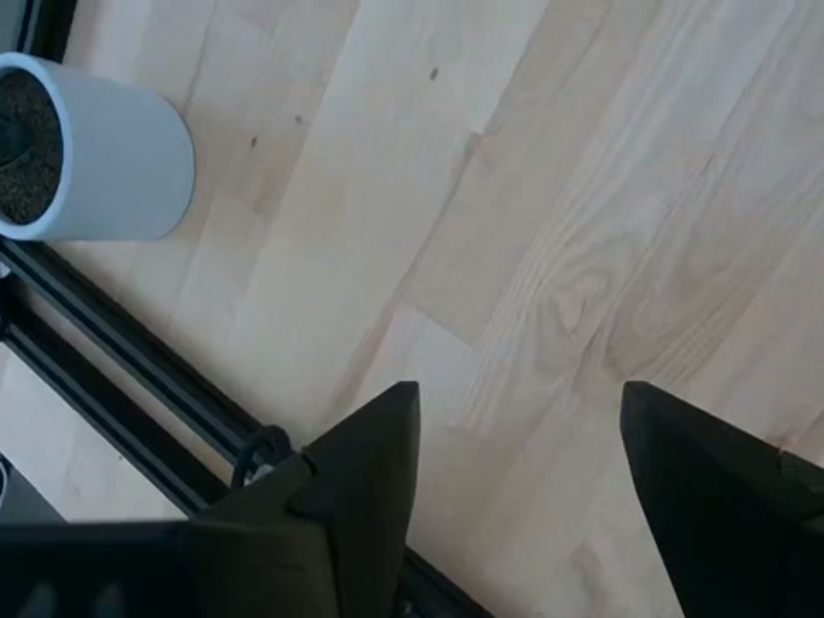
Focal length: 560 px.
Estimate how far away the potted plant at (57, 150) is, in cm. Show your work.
Physical size ≈ 8.8 cm
Edges: (57, 66), (57, 239)
Apparent size = 239 − 66 = 173 px
Distance = focal length × physical size ÷ apparent size = 560 × 8.8 ÷ 173 = 28.5 cm
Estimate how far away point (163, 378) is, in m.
0.343
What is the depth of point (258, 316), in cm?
33.3
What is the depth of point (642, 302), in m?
0.247
